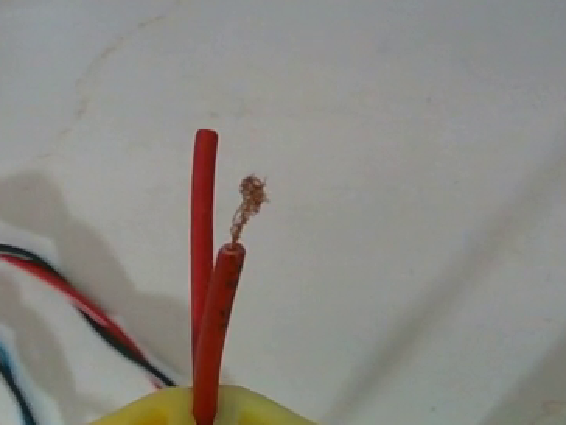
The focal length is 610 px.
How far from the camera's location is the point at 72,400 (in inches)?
7.36

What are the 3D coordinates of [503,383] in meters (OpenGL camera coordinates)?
(0.061, -0.048, -0.181)

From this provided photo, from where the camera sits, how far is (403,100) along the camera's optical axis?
18.5cm

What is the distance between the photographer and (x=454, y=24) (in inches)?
7.30

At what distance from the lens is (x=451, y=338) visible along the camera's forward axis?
0.182 meters

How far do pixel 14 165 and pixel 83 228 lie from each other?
0.104ft

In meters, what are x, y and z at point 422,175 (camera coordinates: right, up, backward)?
(0.040, 0.011, -0.184)

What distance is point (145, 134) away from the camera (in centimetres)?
18.9

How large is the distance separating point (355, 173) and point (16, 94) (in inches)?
4.43

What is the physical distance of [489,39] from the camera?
0.185m

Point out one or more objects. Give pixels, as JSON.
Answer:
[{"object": "red cable", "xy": [202, 274]}]

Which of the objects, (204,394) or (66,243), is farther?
(66,243)

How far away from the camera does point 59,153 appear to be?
0.624 feet

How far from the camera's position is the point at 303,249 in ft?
0.607

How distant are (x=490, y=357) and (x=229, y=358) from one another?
2.92 inches

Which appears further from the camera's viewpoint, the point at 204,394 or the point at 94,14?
the point at 94,14

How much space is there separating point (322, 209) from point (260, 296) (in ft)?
0.105
